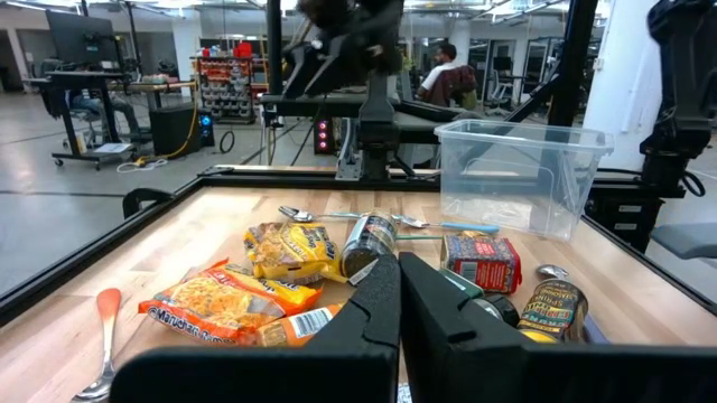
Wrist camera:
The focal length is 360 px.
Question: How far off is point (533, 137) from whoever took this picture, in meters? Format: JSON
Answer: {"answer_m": 0.678}

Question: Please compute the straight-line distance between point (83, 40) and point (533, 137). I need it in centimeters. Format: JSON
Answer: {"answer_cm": 465.4}

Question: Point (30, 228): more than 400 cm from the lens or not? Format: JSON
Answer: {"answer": false}

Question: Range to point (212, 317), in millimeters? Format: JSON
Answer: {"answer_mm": 320}

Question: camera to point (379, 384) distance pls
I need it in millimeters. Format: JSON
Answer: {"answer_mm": 36}

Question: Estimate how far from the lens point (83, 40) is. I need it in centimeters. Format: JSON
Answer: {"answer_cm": 369.1}

